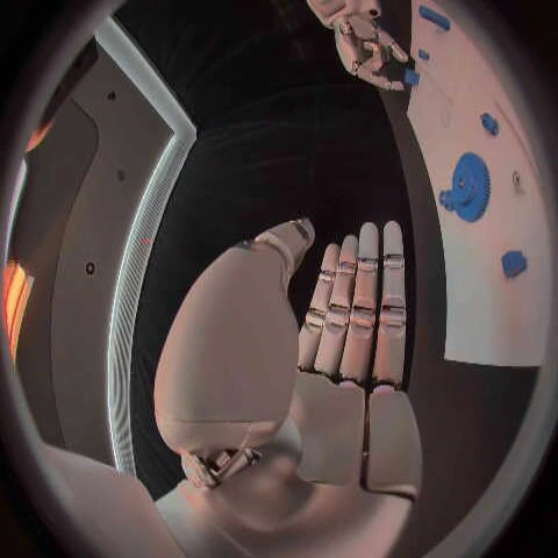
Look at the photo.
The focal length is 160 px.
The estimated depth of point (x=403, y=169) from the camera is 25.8 centimetres.
